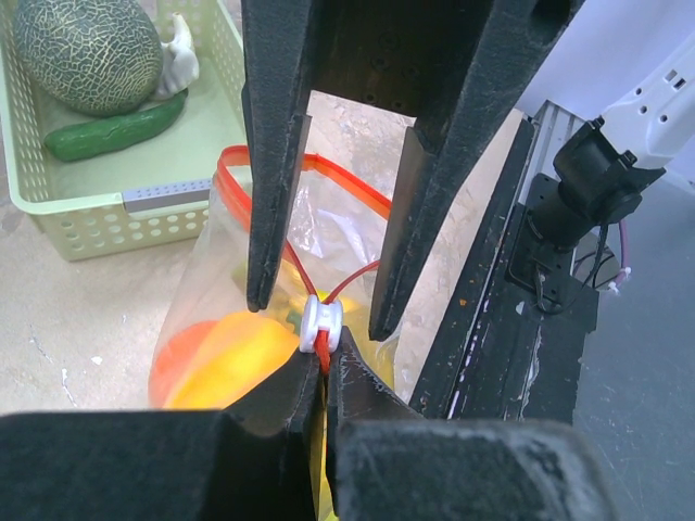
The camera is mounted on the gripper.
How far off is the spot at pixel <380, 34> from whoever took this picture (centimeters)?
Roughly 11.9 centimeters
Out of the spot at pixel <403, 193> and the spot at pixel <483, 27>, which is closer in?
The spot at pixel <483, 27>
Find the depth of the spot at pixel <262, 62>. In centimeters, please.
Roughly 8.6 centimeters
